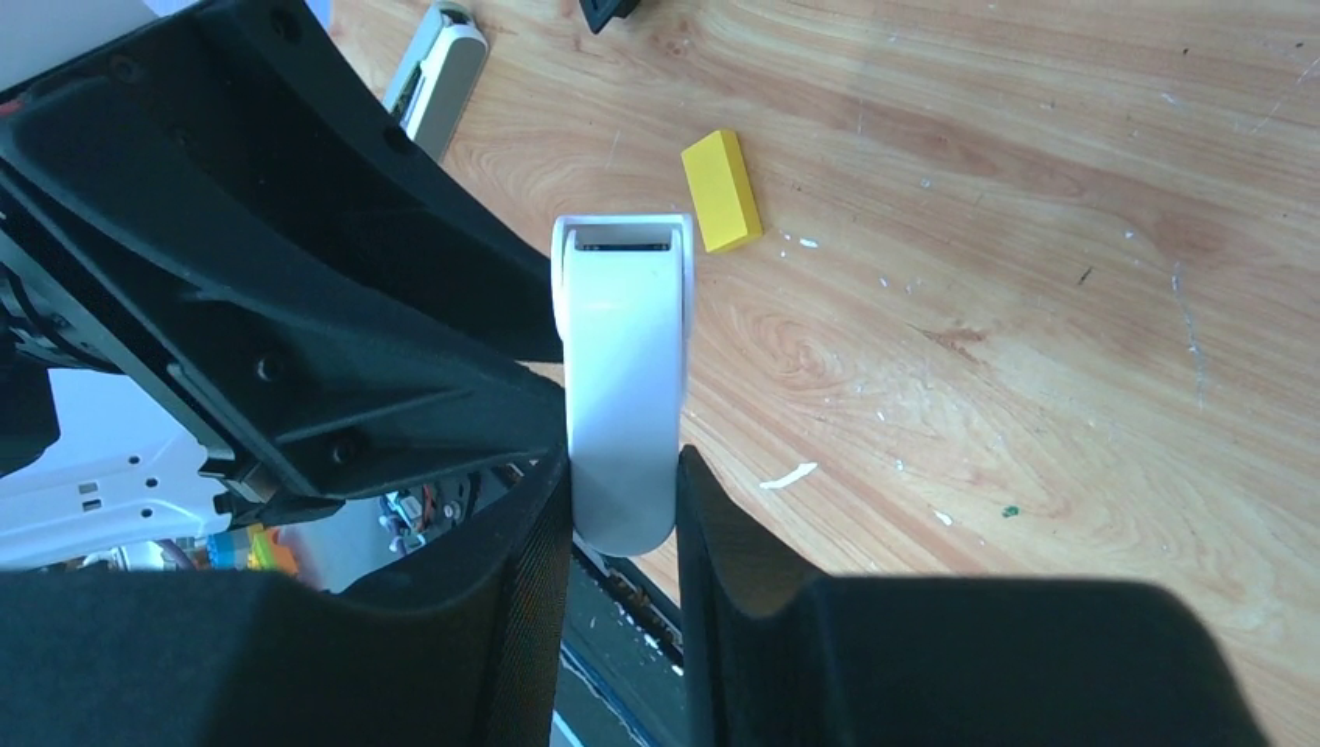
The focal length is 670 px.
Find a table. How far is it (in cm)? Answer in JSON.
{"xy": [997, 218], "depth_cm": 23.7}
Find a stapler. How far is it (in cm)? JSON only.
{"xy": [623, 350], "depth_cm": 12.4}
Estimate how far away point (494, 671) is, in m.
0.069
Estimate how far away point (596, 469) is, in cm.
13.3
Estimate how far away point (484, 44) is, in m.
0.423
